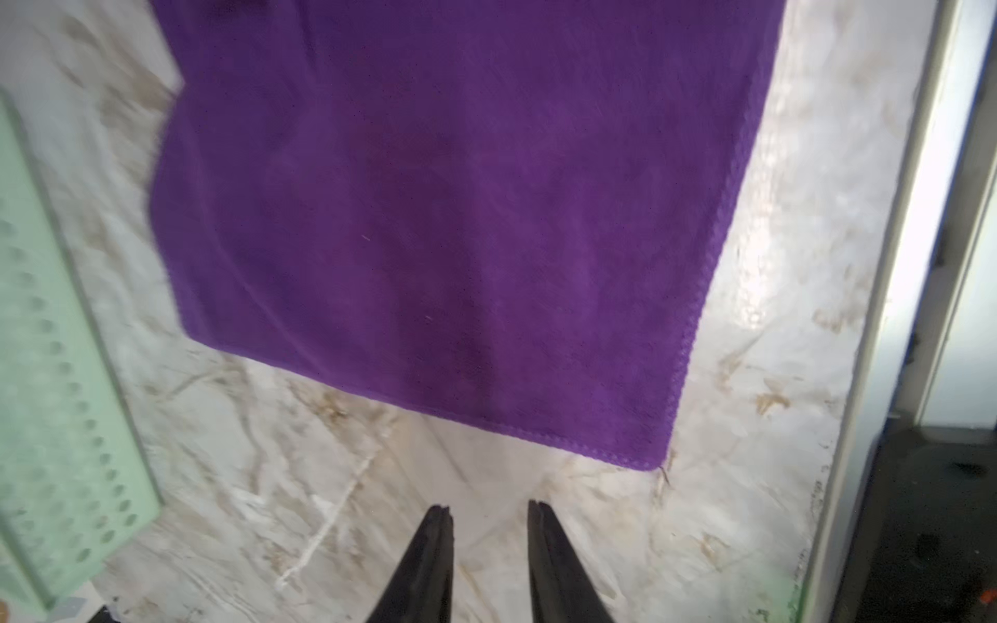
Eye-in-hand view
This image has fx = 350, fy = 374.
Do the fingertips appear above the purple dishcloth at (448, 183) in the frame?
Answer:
no
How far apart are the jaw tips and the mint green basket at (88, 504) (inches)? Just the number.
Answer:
13.4
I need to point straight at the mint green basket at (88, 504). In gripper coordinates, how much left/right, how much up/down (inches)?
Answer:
11.5 left / 5.4 down
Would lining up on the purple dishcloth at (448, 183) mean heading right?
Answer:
no
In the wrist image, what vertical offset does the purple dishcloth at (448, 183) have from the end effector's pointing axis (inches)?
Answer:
2.8 up
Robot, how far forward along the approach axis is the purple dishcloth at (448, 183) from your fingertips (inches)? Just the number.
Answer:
3.3
